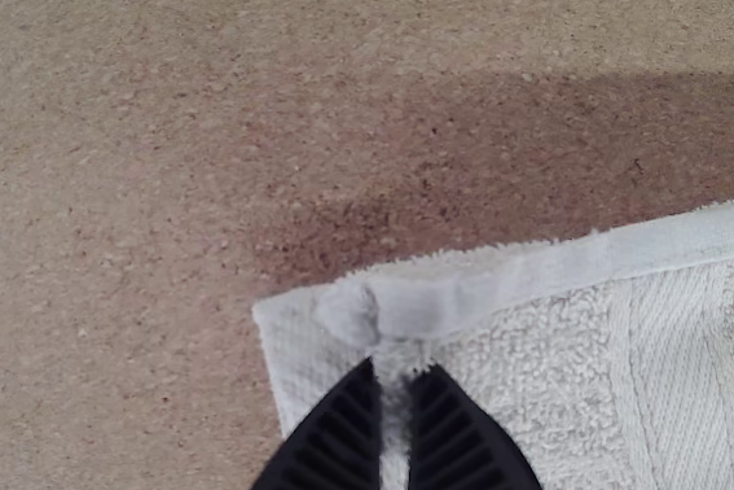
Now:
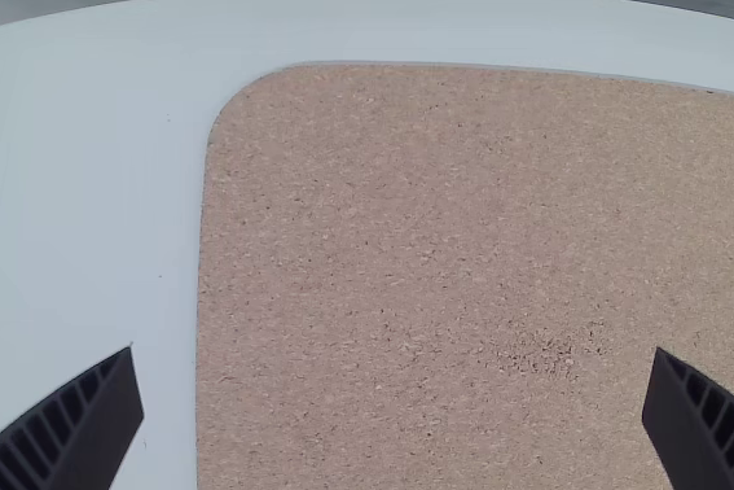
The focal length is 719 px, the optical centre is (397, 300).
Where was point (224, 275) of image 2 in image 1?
out of view
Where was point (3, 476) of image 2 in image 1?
on the gripper
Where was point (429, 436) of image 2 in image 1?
[166, 402]
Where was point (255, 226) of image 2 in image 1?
out of view
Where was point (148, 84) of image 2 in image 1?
out of view
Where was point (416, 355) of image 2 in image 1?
[124, 272]
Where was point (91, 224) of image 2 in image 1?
out of view
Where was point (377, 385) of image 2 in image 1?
[79, 330]
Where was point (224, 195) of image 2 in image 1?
out of view
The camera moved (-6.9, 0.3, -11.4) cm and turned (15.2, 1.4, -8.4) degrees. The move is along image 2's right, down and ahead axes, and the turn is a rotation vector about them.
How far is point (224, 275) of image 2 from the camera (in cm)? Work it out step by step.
Match in image 1: out of view, so can't triangulate
Estimated depth ~ 25.5 cm
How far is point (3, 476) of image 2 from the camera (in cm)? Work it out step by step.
Match in image 1: it moves with the camera, so can't triangulate
Estimated depth ~ 8.2 cm
